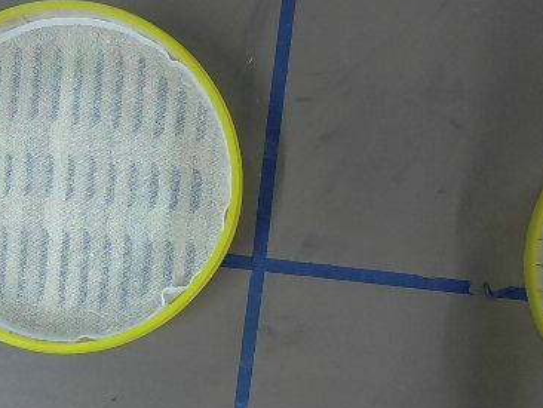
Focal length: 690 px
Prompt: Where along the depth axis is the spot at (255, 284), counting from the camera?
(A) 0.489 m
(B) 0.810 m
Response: (A) 0.489 m

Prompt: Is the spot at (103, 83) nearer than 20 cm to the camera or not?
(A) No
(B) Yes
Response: (A) No

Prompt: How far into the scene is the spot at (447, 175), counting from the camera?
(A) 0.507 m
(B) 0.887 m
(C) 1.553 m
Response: (A) 0.507 m

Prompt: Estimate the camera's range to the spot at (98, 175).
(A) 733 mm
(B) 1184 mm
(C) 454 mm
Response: (C) 454 mm

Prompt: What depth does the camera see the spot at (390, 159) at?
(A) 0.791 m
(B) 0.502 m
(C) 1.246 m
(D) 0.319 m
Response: (B) 0.502 m

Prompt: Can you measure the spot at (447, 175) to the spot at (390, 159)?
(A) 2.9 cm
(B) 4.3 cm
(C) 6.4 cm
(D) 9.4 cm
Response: (B) 4.3 cm

